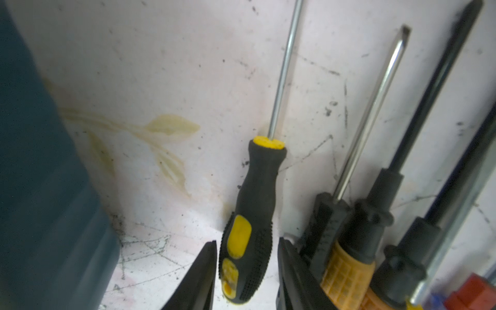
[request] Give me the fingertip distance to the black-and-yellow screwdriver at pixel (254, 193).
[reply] 37 millimetres away.
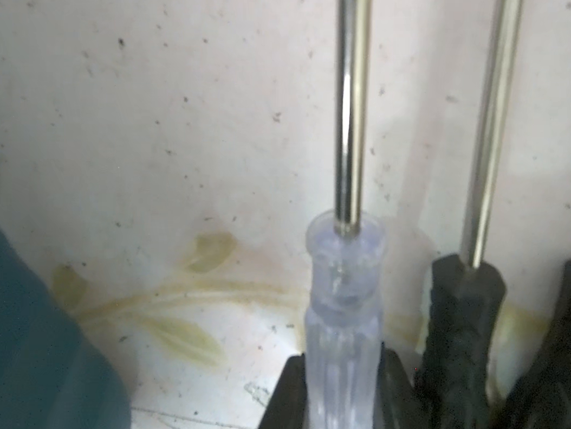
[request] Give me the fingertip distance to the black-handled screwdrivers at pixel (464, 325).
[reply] 36 millimetres away.
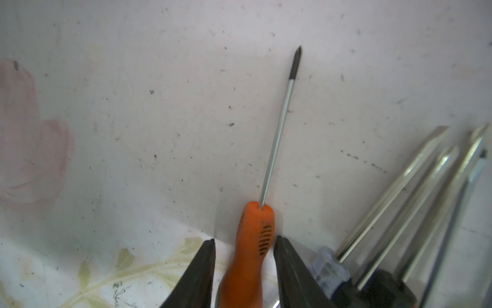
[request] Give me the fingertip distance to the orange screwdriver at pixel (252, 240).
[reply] 13 millimetres away.
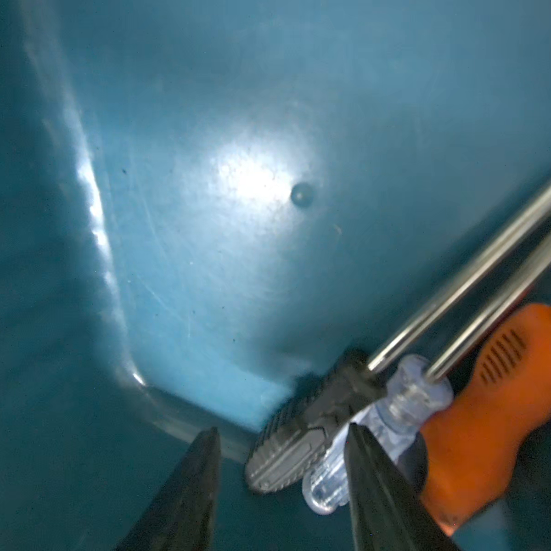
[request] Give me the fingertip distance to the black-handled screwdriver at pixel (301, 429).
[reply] 14 millimetres away.
